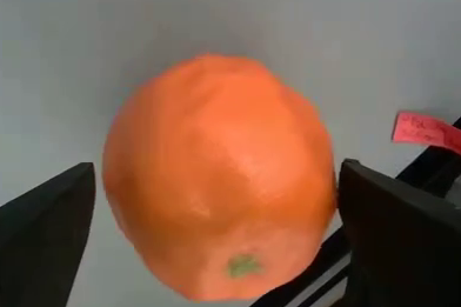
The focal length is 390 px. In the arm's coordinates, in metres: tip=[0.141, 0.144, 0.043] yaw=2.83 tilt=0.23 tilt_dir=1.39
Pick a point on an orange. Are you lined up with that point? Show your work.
Orange: pixel (219, 174)
Where the gripper would land: (225, 181)
Offset right in the picture ≈ -0.004 m
Offset up in the picture ≈ 0.019 m
Picture right, in the arm's axes = (cos(yaw), sin(yaw)) = (cos(2.83), sin(2.83)) = (-0.952, 0.307)
Picture up, in the arm's axes = (-sin(yaw), cos(yaw)) = (-0.307, -0.952)
Move = offset right · picture right + offset up · picture up = -0.004 · (-0.952, 0.307) + 0.019 · (-0.307, -0.952) = (-0.002, -0.019) m
Target = tip + move = (0.141, 0.144) + (-0.002, -0.019) = (0.139, 0.125) m
Length of the move = √((-0.002)² + (-0.019)²) = 0.019 m
Lined up (within 0.02 m)? 0.019 < 0.02, so yes
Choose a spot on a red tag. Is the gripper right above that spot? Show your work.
Red tag: pixel (438, 134)
Where the gripper would land: (225, 181)
Offset right in the picture ≈ 0.097 m
Offset up in the picture ≈ -0.020 m, after correcting for the viewing angle (in raw pixels, the point is above the landing spot)
Picture right, in the arm's axes = (cos(yaw), sin(yaw)) = (cos(2.83), sin(2.83)) = (-0.952, 0.307)
Picture up, in the arm's axes = (-sin(yaw), cos(yaw)) = (-0.307, -0.952)
Move = offset right · picture right + offset up · picture up = 0.097 · (-0.952, 0.307) + (-0.020) · (-0.307, -0.952) = (-0.086, 0.049) m
Target = tip + move = (0.141, 0.144) + (-0.086, 0.049) = (0.055, 0.193) m
Length of the move = √((-0.086)² + 0.049²) = 0.099 m
Lined up (within 0.02 m)? 0.099 ≥ 0.02, so no
